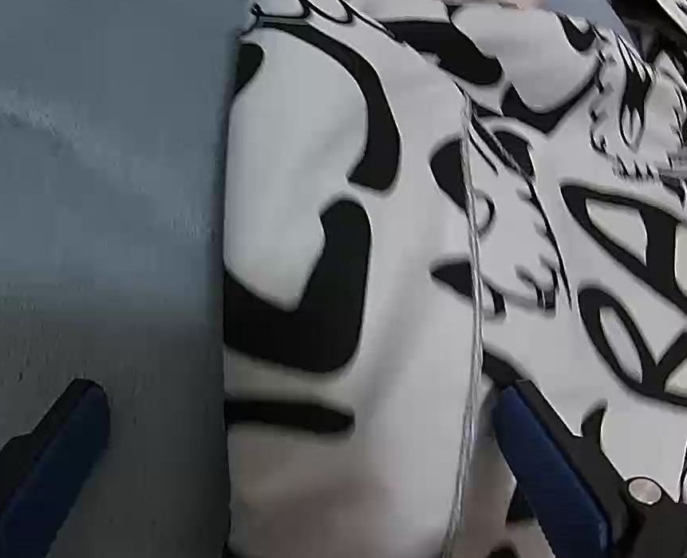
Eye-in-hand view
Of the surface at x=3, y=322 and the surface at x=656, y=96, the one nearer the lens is the surface at x=3, y=322.
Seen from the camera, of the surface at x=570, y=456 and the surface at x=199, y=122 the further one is the surface at x=199, y=122.
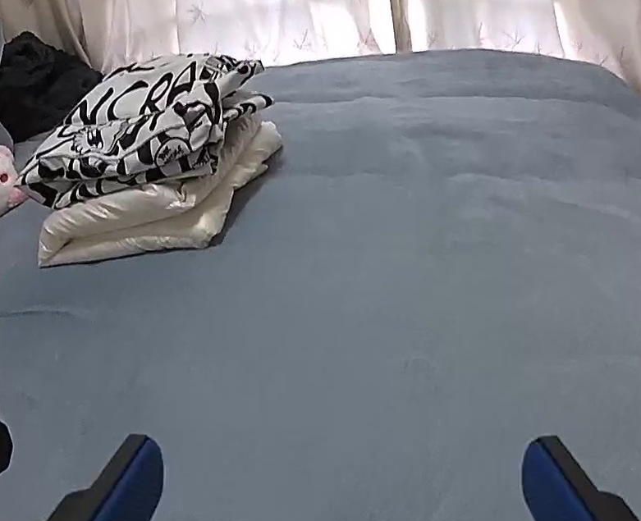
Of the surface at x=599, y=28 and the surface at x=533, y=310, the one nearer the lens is the surface at x=533, y=310.
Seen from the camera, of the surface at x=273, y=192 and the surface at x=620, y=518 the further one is the surface at x=273, y=192.
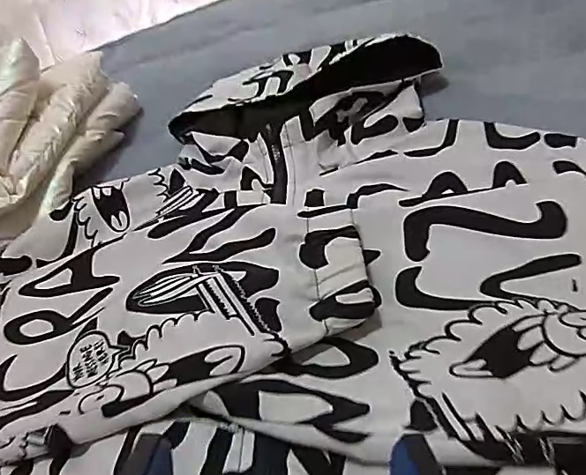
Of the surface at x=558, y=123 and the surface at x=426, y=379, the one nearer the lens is the surface at x=426, y=379.
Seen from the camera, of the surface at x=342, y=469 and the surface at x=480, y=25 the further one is the surface at x=480, y=25.
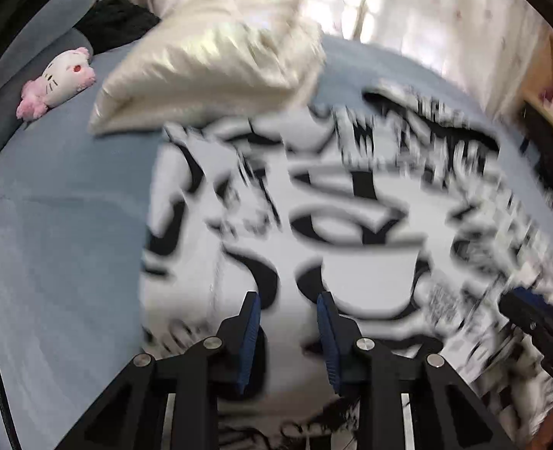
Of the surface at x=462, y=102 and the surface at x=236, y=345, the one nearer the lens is the surface at x=236, y=345.
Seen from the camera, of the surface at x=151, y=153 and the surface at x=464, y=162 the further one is the surface at x=464, y=162.
